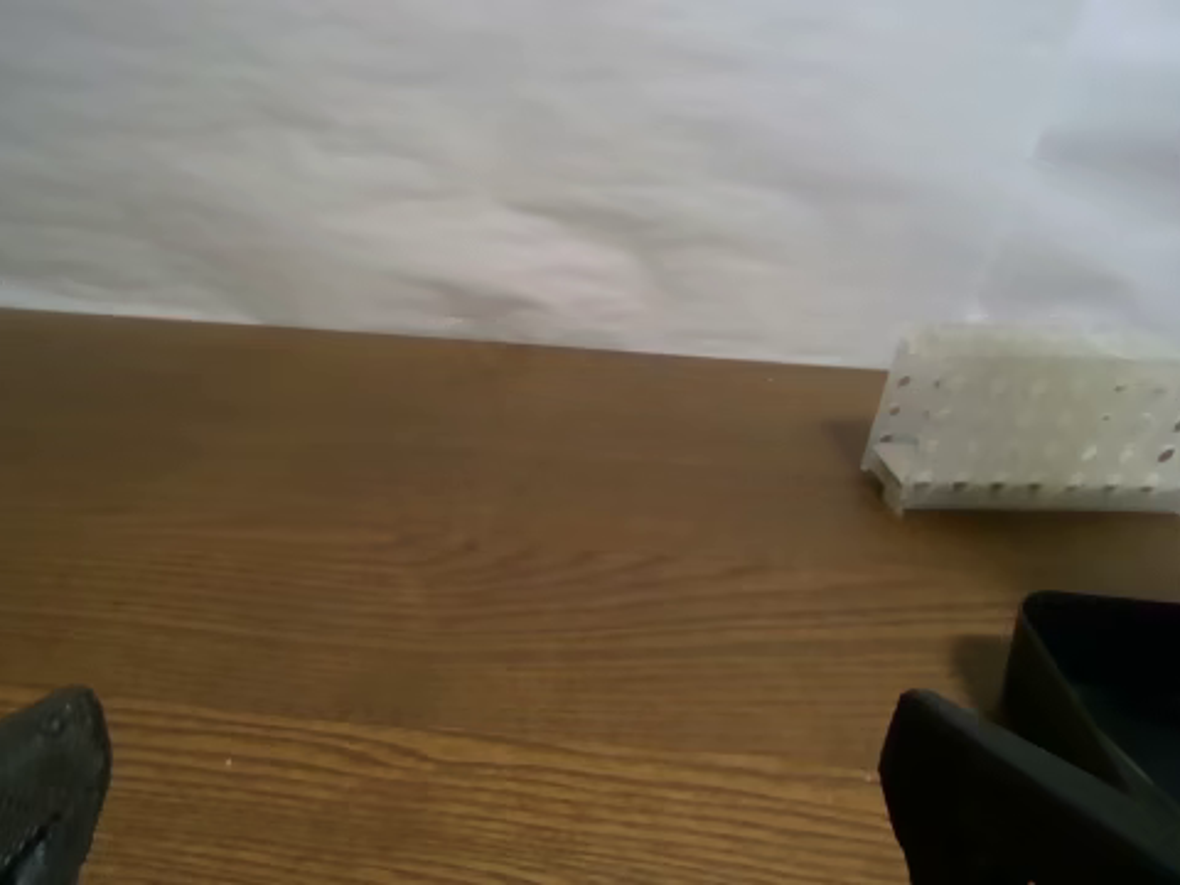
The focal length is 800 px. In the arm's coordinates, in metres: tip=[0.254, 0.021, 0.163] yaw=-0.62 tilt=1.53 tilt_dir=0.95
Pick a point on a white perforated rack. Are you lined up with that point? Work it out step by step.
White perforated rack: pixel (1048, 428)
Where the gripper would land, going straight down: below the image
Error right in the image ≈ 0.285 m
Error up in the image ≈ 0.327 m
Image right, in the arm's axes = (cos(yaw), sin(yaw)) = (cos(-0.62), sin(-0.62)) = (0.814, -0.581)
Image up, in the arm's axes = (-sin(yaw), cos(yaw)) = (0.581, 0.814)
Move = error right × image right + error up × image up = 0.285 × (0.814, -0.581) + 0.327 × (0.581, 0.814) = (0.422, 0.101) m
Target = tip + move = (0.254, 0.021) + (0.422, 0.101) = (0.676, 0.122) m
Length of the move = √(0.422² + 0.101²) = 0.434 m
Lined up (within 0.02 m)? 0.434 ≥ 0.02, so no
